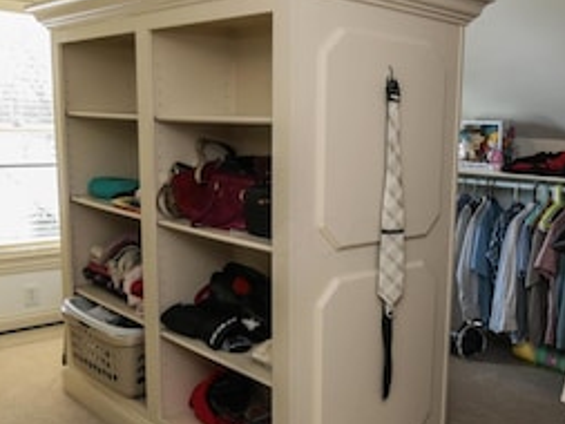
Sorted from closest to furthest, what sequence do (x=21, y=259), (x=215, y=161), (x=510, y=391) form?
(x=215, y=161) → (x=510, y=391) → (x=21, y=259)

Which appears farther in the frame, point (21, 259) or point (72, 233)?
point (21, 259)

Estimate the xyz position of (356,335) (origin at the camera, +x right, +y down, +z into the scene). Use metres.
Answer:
(0.26, 0.43, 2.22)

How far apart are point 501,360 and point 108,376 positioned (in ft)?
7.42

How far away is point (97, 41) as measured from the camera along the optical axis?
11.1 ft

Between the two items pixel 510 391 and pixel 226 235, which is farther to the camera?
pixel 510 391

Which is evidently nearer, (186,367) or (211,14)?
(211,14)

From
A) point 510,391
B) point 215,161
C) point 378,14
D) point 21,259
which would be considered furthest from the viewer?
point 21,259

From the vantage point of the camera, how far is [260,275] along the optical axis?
9.06 ft

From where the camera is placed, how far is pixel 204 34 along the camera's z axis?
109 inches

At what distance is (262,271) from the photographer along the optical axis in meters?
2.92

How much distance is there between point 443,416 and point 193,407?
107 centimetres

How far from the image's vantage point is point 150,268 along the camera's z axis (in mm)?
2797

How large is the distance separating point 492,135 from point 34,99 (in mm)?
2831

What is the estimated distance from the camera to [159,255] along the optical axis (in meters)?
2.77

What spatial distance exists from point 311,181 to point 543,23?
1902mm

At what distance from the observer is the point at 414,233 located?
7.61 feet

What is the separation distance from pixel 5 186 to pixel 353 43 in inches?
117

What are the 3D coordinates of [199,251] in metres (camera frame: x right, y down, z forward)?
(-0.33, 0.17, 2.87)

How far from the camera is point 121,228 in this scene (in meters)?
3.68

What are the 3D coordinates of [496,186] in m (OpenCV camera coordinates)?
(1.41, -0.17, 4.04)

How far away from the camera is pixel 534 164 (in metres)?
3.72

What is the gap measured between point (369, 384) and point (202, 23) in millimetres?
1420
